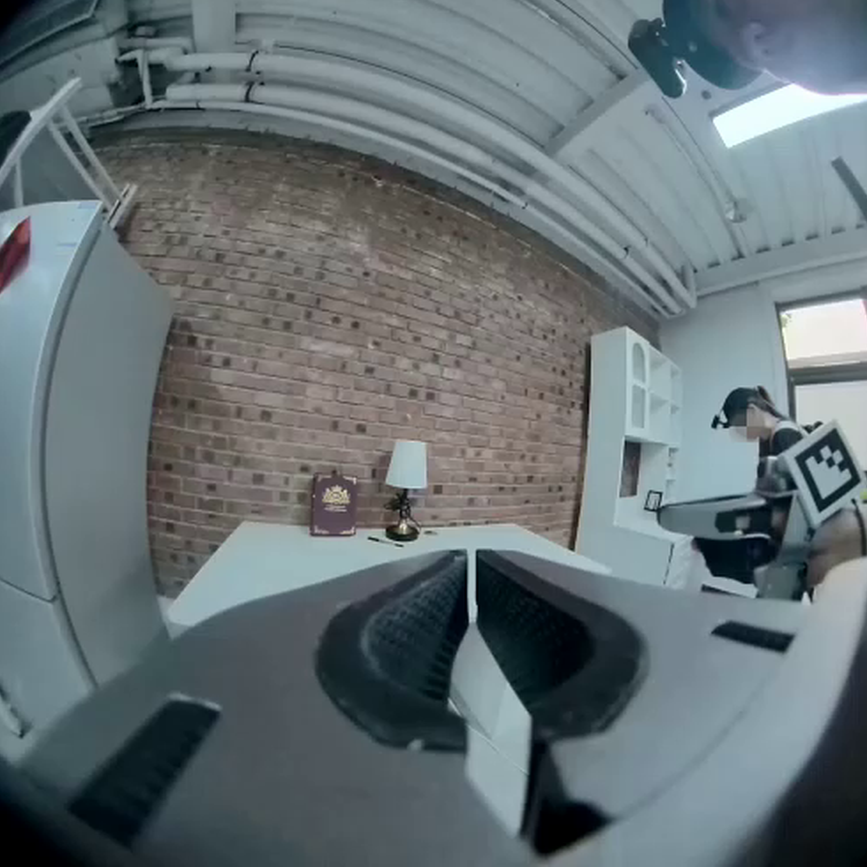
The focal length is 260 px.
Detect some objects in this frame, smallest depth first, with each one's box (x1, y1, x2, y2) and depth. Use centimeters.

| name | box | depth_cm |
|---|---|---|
| dark red book | [311, 474, 357, 536] | 88.7 |
| table lamp | [386, 441, 426, 541] | 94.7 |
| white bookcase | [577, 327, 690, 584] | 144.6 |

